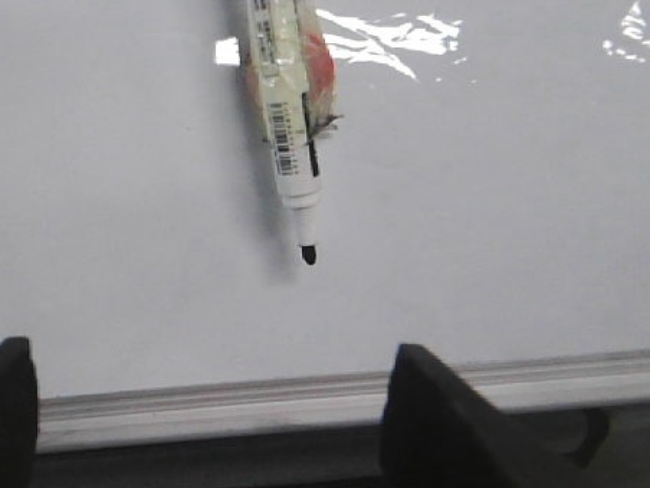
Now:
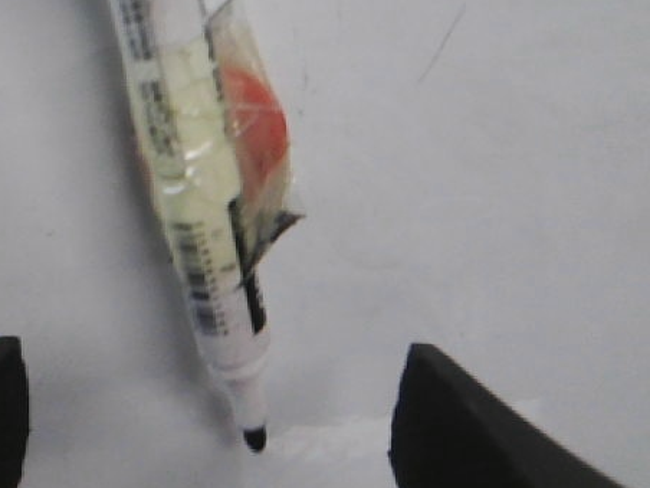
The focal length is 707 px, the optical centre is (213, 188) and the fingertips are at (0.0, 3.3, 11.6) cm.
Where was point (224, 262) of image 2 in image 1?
[298, 127]
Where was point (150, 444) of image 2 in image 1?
[241, 269]
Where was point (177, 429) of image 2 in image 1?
[258, 263]
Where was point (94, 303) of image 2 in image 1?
[211, 174]
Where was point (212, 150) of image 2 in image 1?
[294, 61]
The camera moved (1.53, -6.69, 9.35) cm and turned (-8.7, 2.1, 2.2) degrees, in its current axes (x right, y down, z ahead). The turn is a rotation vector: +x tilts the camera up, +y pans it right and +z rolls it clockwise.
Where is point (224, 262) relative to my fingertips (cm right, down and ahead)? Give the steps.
In image 1: (298, 127)
Lens distortion: small
With the camera's turn undone = (298, 127) rotated by (8.7, -2.1, -2.2) degrees = (269, 14)
Shift in y = 14 − 262 = -248 px
Pixels from centre = 14 − 188 = -174 px
Depth = (focal length × move down − pixels from centre × move ahead) ÷ shift = (707 × (-6.69) − (-174) × 9.35) ÷ (-248) = (-4729.83 − (-1626.9)) ÷ (-248) = -3102.93 ÷ (-248) = 12.5 cm
Right of the camera = (x − centre x) × depth ÷ focal length = (224 − 213) × 12.5 ÷ 707 = 0.2 cm
Down from the camera = (y − centre y) × depth ÷ focal length = (262 − 188) × 12.5 ÷ 707 = 1.3 cm
Offset = (right, down, depth) − fingertips = (0.2, 1.3, 12.5) − (0.0, 3.3, 11.6) = (0.2, -2.0, 0.9) cm
Would closing now pinch that exact spot? no
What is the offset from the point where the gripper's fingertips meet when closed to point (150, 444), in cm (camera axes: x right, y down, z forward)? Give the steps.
In image 1: (241, 269)
Lens distortion: small
With the camera's turn undone = (241, 269) rotated by (8.7, -2.1, -2.2) degrees = (216, 161)
Shift in y = 161 − 444 = -283 px
Pixels from centre = 161 − 188 = -27 px
Depth = (focal length × move down − pixels from centre × move ahead) ÷ shift = (707 × (-6.69) − (-27) × 9.35) ÷ (-283) = (-4729.83 − (-252.45)) ÷ (-283) = -4477.38 ÷ (-283) = 15.8 cm
Right of the camera = (x − centre x) × depth ÷ focal length = (150 − 213) × 15.8 ÷ 707 = -1.4 cm
Down from the camera = (y − centre y) × depth ÷ focal length = (444 − 188) × 15.8 ÷ 707 = 5.7 cm
Offset = (right, down, depth) − fingertips = (-1.4, 5.7, 15.8) − (0.0, 3.3, 11.6) = (-1.4, 2.4, 4.2) cm
Would closing now pinch that exact spot? no
